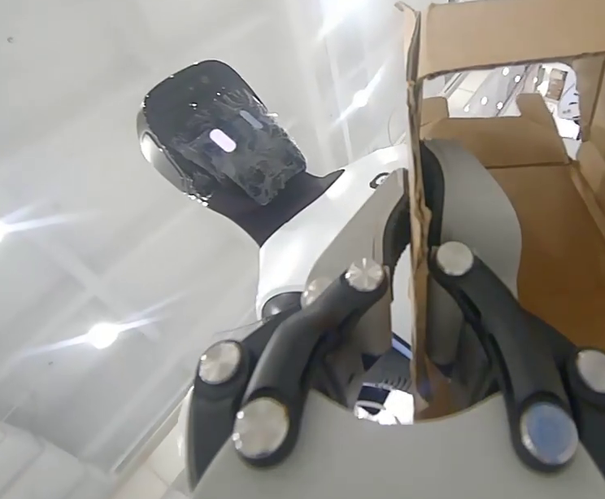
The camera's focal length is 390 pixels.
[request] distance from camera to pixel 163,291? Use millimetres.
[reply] 4382 mm.
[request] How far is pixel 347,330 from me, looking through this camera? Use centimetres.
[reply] 8.4 cm.
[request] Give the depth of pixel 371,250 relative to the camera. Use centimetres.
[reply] 9.6 cm.
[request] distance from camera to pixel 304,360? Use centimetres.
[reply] 7.8 cm.
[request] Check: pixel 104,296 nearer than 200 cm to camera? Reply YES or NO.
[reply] NO.
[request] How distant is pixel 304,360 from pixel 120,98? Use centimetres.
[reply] 390.3 cm.
